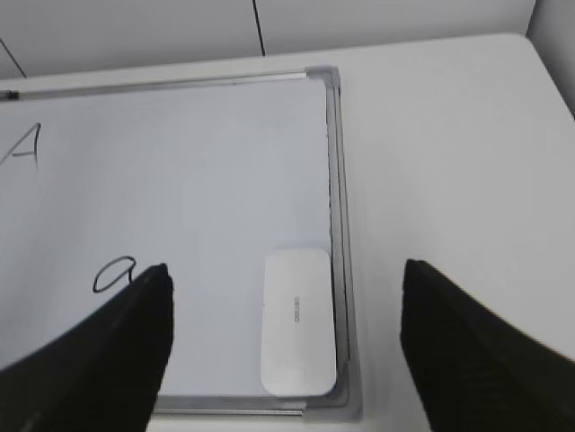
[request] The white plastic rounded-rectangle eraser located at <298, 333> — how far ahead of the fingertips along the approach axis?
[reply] 7.6 in.
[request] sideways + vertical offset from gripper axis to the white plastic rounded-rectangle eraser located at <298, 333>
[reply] 0.6 in to the right; 7.3 in down.
